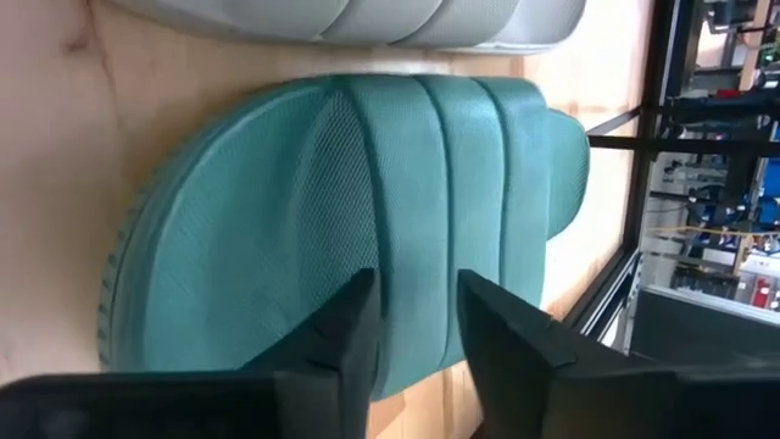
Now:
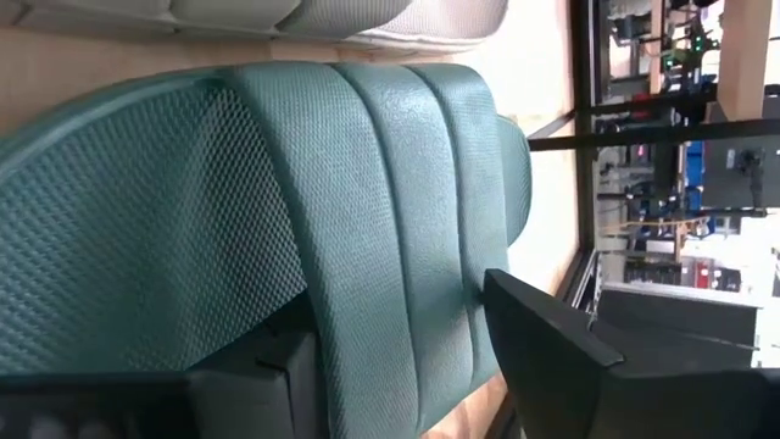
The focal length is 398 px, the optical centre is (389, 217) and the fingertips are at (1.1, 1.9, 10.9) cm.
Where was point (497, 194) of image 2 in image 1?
[545, 188]
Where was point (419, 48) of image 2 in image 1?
[495, 52]
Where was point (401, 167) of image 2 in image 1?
[460, 168]
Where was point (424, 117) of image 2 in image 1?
[484, 126]
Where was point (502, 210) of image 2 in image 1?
[546, 205]
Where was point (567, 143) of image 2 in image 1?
[626, 143]
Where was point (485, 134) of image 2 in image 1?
[535, 142]
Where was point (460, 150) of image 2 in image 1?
[511, 154]
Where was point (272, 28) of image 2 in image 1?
[387, 42]
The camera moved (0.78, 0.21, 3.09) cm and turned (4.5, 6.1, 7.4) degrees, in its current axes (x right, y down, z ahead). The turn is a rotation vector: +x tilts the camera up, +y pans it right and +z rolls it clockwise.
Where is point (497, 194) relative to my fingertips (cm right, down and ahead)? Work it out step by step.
Match in image 1: (545, 188)
Lens distortion: small, but the point shifts too little to triangulate reliably
Depth ≈ 11.4 cm
Right of the camera = (x - centre x) × depth / focal length = (497 - 389) × 11.4 / 398 = 3.1 cm
Down from the camera = (y - centre y) × depth / focal length = (194 - 217) × 11.4 / 398 = -0.7 cm
From the fingertips = (right, down, depth) - fingertips = (3.1, -0.7, 11.4) - (1.1, 1.9, 10.9) = (2.0, -2.6, 0.5) cm
If I closed now, would that point be between the fingertips? no
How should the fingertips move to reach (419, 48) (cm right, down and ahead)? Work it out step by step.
Match in image 1: (495, 52)
Lens distortion: small
With the camera's turn undone = (495, 52) rotated by (-4.5, -6.1, -7.4) degrees = (429, 81)
Shift in y = 81 - 48 = 33 px
Pixels from centre = 81 - 217 = -136 px
Depth = (focal length × move down - pixels from centre × move ahead) / shift = (398 × 0.21 - (-136) × 3.09) / 33 = (83.58 - (-420.24)) / 33 = 503.82 / 33 = 15.3 cm
Right of the camera = (x - centre x) × depth / focal length = (419 - 389) × 15.3 / 398 = 1.2 cm
Down from the camera = (y - centre y) × depth / focal length = (48 - 217) × 15.3 / 398 = -6.5 cm
From the fingertips = (right, down, depth) - fingertips = (1.2, -6.5, 15.3) - (1.1, 1.9, 10.9) = (0.1, -8.4, 4.4) cm
If I closed now, would that point be between the fingertips? no
